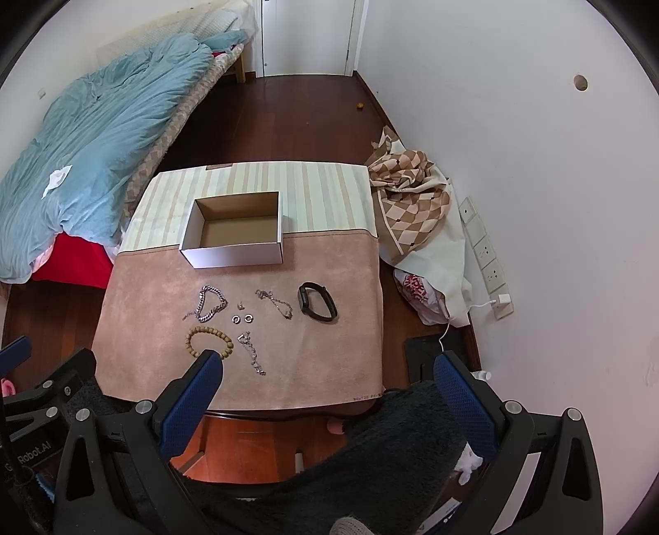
Input: When you look at this photo, can you tell me which of the two, the spot at [255, 321] or the spot at [511, 113], is positioned farther away from the camera that took it?
(A) the spot at [255, 321] (B) the spot at [511, 113]
Output: B
Input: How far is the spot at [414, 424] from me, looking through this camera?
(A) 53.9 centimeters (B) 95.9 centimeters (C) 30.3 centimeters (D) 17.1 centimeters
Output: C
Input: What is the depth value of the spot at [269, 80]?
(A) 629.2 centimeters (B) 177.1 centimeters (C) 1185.9 centimeters (D) 333.8 centimeters
Output: B
Input: The spot at [244, 347]: less than 30 centimeters from camera?
(A) Yes (B) No
Output: B
Input: How much distance lies between the spot at [269, 80] and the spot at [255, 321], point to point?
(A) 238.5 centimeters (B) 398.0 centimeters
Output: A
